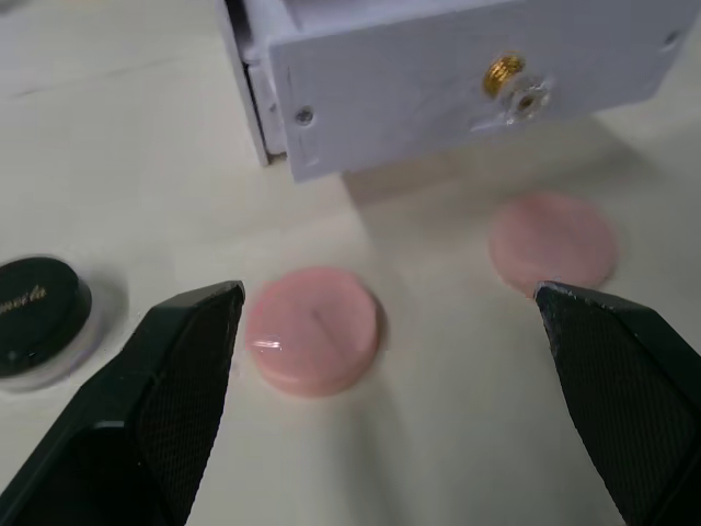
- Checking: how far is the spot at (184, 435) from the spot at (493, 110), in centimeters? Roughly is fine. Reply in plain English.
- A string stretched from the spot at (184, 435) to the spot at (493, 110) would measure 14cm.
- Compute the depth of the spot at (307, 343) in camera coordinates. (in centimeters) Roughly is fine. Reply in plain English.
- Along the camera's viewing axis, the spot at (307, 343) is 17cm out.
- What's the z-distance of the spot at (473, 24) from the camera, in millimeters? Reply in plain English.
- From where the picture was taken, the spot at (473, 24) is about 128mm away.
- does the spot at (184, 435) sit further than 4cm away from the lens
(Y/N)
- Y
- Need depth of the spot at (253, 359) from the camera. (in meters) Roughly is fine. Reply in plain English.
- The depth of the spot at (253, 359) is 0.17m.
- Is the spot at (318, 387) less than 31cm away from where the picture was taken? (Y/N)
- Y
